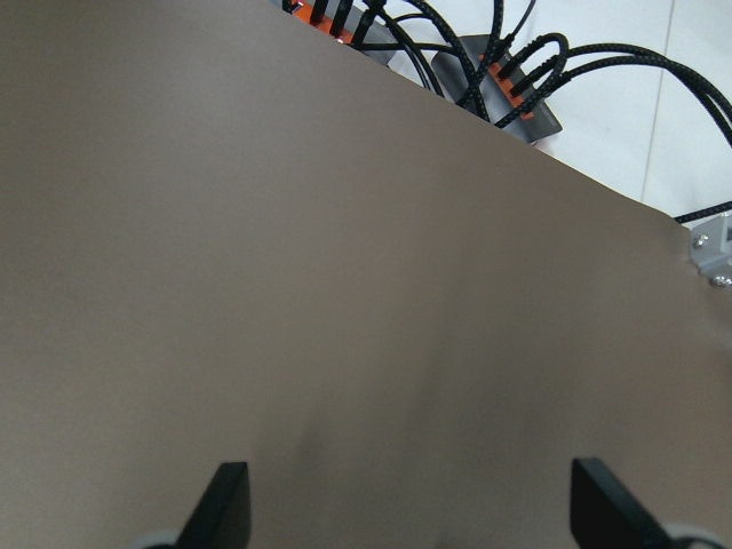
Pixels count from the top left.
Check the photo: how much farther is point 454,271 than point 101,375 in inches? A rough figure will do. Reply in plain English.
Roughly 3 inches.
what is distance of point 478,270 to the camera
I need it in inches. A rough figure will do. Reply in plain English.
Estimated at 11 inches.
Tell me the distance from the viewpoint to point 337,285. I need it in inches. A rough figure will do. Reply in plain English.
It's 10 inches away.
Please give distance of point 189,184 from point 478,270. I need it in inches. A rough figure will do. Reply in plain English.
6 inches or so.
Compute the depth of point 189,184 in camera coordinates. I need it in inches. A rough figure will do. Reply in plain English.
10 inches or so.
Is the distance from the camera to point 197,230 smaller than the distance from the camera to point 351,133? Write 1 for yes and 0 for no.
1
